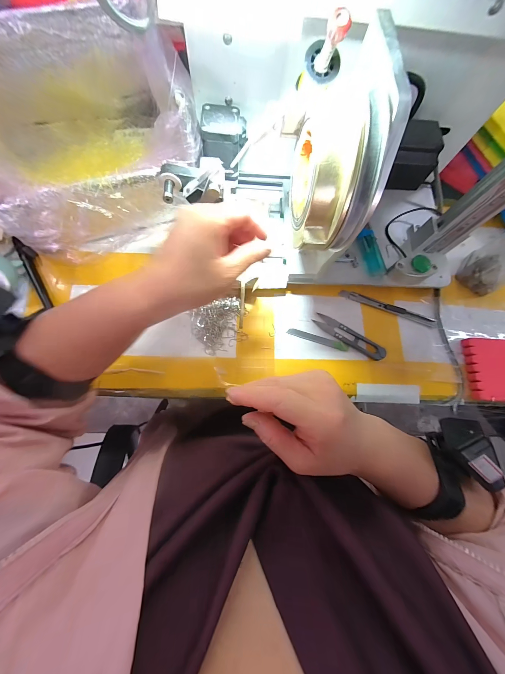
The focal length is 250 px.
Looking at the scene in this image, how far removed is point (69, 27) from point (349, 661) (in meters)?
0.566

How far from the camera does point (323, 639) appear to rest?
144 millimetres

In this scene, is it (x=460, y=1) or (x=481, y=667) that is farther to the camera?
(x=460, y=1)

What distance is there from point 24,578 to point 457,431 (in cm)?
31.6

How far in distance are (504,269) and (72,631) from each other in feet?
1.698

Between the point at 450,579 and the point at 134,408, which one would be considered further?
the point at 134,408

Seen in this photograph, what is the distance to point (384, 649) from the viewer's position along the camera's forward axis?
137 millimetres

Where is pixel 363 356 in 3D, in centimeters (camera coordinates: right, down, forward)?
(14.6, 2.5, 32.6)

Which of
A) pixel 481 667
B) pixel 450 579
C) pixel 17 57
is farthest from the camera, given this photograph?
pixel 17 57

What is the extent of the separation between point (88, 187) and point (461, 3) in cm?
35.6

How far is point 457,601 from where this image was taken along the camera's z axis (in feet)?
0.580

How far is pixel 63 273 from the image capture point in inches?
12.94

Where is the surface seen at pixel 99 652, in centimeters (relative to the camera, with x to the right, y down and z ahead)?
(-7.0, 14.4, 11.4)

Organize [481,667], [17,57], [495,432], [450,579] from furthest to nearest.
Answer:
[495,432], [17,57], [450,579], [481,667]

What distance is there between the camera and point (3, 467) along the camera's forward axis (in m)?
0.175

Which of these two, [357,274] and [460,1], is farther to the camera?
[357,274]

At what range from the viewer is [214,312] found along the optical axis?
1.057 feet

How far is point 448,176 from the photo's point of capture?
1.423 feet

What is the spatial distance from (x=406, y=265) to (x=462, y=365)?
6.01 inches

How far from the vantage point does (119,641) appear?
0.117 meters

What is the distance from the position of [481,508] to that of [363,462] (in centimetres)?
13.7

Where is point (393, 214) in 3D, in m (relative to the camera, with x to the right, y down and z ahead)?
(0.205, -0.177, 0.362)

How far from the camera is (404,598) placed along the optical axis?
0.527ft
